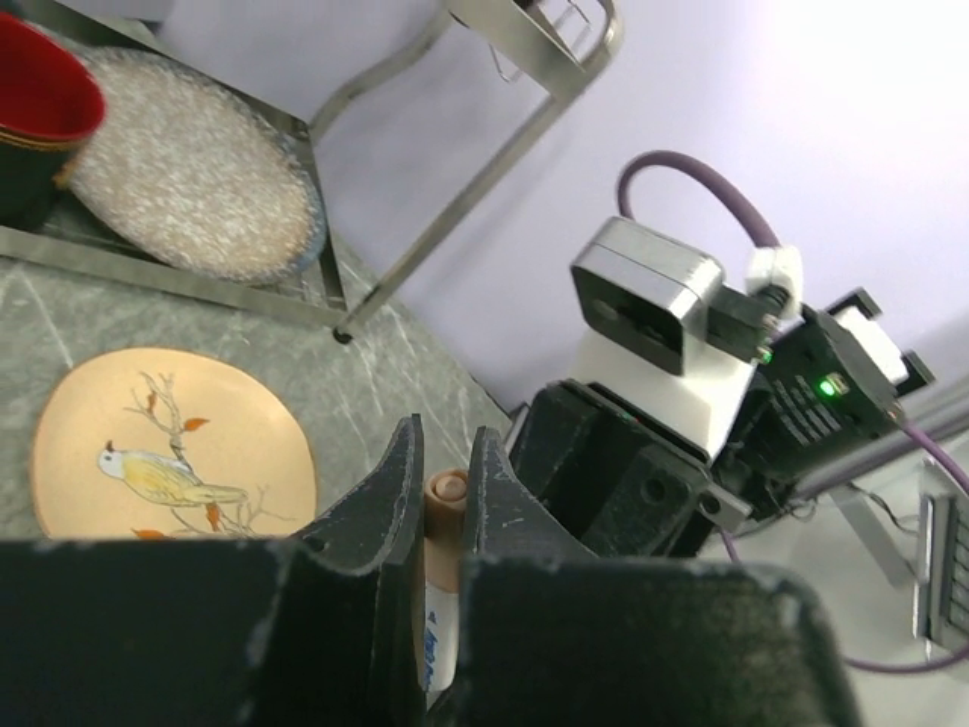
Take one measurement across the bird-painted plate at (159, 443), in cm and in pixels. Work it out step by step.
Physical size ≈ 19.2 cm
Edges: (34, 443), (308, 443)
Size in the image = 308 − 34 = 274 px
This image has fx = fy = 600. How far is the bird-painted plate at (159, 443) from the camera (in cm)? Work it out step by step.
Distance from the camera = focal length × physical size / size in the image = 600 × 19.2 / 274 = 42.0 cm
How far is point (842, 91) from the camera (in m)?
0.605
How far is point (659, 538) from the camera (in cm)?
17.5
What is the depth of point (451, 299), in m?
0.829
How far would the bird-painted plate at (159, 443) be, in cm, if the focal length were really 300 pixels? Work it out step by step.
Distance from the camera = focal length × physical size / size in the image = 300 × 19.2 / 274 = 21.0 cm
